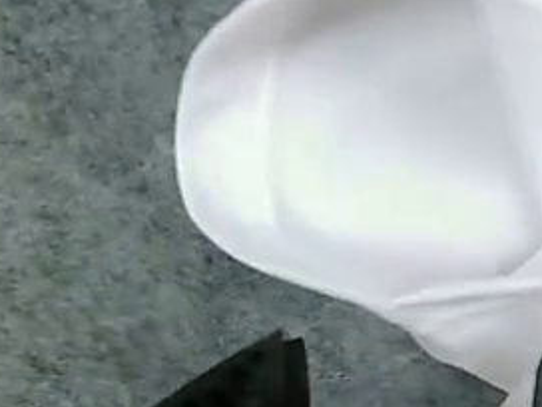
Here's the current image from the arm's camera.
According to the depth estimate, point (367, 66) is 0.149 m from the camera.
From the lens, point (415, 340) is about 0.172 m away.
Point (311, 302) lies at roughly 0.171 m from the camera.
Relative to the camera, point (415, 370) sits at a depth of 0.175 m.
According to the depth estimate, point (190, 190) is 0.158 m from the camera.
